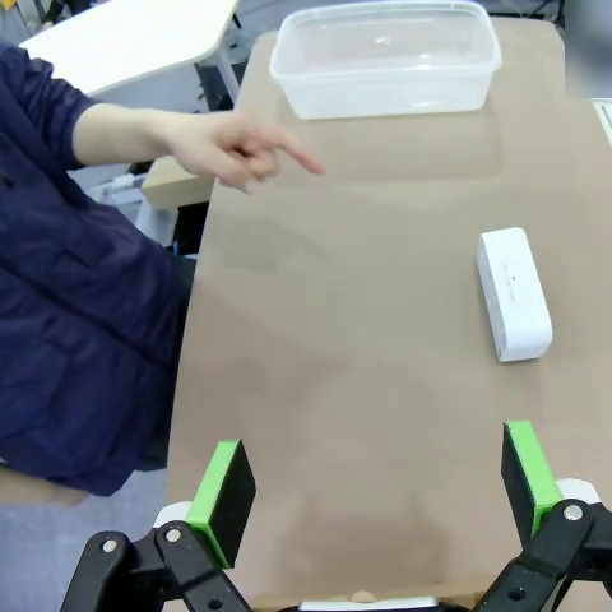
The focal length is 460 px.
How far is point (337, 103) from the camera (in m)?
0.630
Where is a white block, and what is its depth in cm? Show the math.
Position in the image: (517, 292)
Opposite edges: (499, 230), (528, 360)
Span in the image = √((528 - 499)² + (360 - 230)²) = 133 px
True span ≈ 14.0 cm
Distance from the camera = focal length · true span / span in the image = 460 · 14.0 / 133 = 48.4 cm
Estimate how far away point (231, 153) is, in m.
0.427
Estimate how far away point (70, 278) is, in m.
0.459
